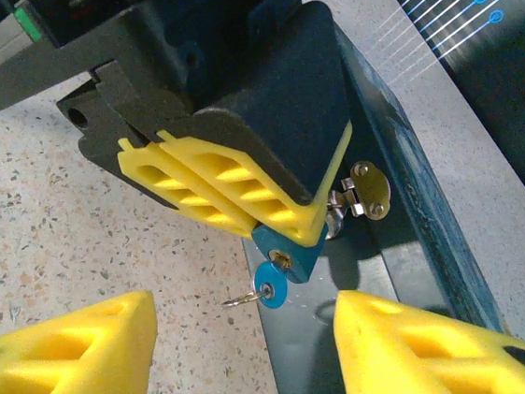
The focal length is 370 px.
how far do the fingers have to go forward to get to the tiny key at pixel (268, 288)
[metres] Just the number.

0.018

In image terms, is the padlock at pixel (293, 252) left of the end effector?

no

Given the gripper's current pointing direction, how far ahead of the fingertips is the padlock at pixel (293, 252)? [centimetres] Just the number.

2.4

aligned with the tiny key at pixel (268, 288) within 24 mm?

yes

